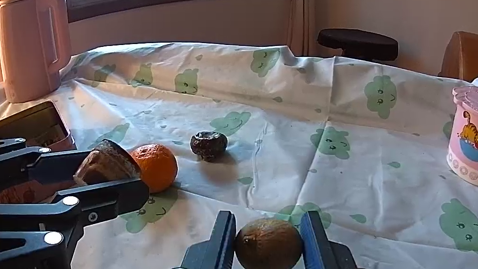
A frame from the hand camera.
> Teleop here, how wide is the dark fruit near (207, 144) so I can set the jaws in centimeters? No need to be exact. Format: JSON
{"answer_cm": 4}
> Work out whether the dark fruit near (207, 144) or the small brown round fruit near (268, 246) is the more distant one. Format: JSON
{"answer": "dark fruit"}
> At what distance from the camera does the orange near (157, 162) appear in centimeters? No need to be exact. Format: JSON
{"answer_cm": 23}
